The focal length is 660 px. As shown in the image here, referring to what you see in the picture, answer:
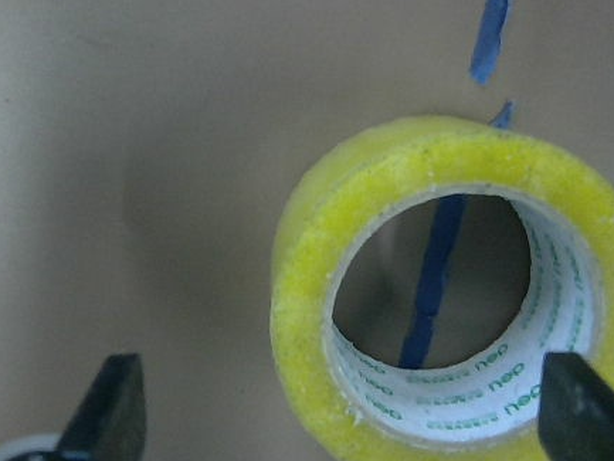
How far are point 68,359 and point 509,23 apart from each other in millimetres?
194

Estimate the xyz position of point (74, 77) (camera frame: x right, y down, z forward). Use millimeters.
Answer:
(-77, -51, 216)

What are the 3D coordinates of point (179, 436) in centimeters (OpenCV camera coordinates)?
(-4.8, 7.8, 25.2)

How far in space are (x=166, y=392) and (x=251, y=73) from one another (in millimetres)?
121

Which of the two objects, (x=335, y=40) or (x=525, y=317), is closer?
(x=335, y=40)

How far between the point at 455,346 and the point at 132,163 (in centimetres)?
13.5

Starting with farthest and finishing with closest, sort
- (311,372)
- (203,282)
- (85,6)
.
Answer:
(203,282)
(85,6)
(311,372)

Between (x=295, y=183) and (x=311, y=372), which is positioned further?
(x=295, y=183)

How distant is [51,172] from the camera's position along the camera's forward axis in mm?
224

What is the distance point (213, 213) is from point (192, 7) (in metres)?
0.069

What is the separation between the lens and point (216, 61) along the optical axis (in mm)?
218

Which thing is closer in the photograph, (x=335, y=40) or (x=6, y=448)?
(x=335, y=40)

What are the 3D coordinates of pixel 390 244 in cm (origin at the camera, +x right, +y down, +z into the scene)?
(3.0, 0.5, 23.8)

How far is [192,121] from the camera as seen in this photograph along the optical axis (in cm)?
22.2

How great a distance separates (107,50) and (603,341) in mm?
179

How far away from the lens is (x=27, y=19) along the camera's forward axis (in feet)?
0.692

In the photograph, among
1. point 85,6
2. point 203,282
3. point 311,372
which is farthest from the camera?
point 203,282

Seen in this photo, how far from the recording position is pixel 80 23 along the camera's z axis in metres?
0.212

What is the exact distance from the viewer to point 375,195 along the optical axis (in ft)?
0.596

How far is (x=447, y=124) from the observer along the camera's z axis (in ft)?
0.714

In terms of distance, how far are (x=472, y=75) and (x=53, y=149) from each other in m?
0.144

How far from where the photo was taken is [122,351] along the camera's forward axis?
24.2cm

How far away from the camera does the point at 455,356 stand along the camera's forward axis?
0.821ft
